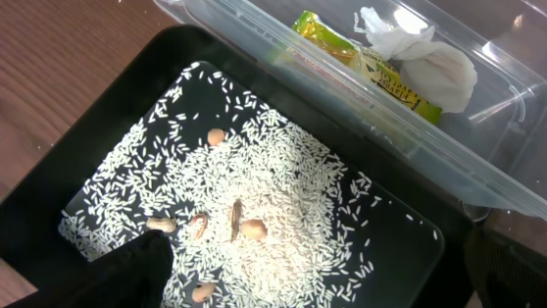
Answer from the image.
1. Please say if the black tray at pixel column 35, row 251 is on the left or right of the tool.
It's left for the black tray at pixel column 35, row 251.
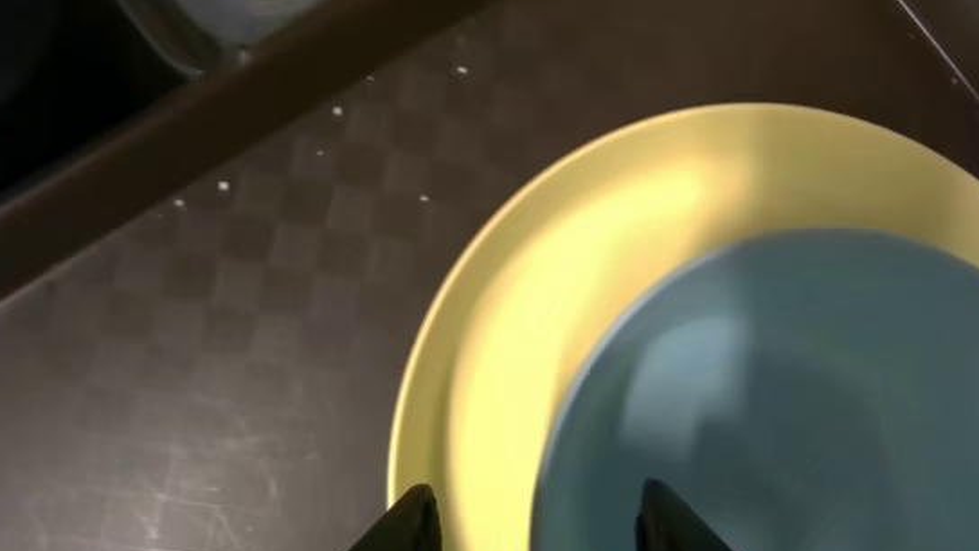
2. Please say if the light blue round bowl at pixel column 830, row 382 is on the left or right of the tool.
It's right for the light blue round bowl at pixel column 830, row 382.
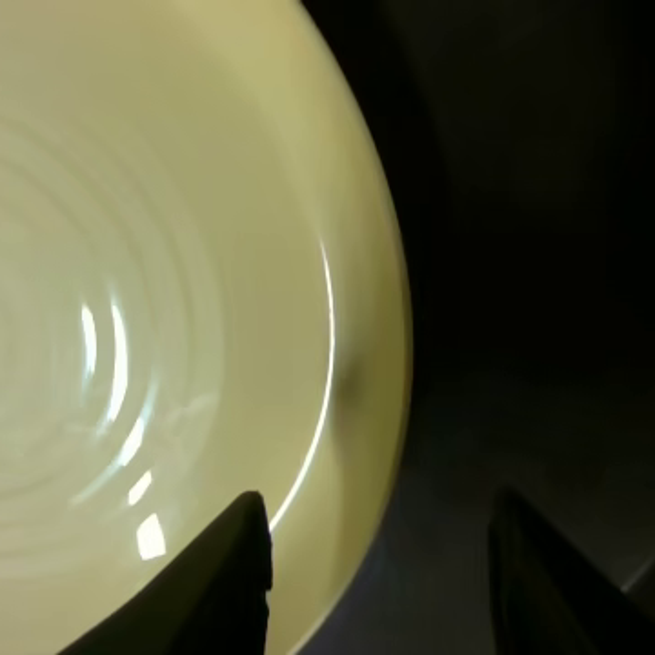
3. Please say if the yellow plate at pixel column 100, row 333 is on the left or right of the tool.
It's left for the yellow plate at pixel column 100, row 333.
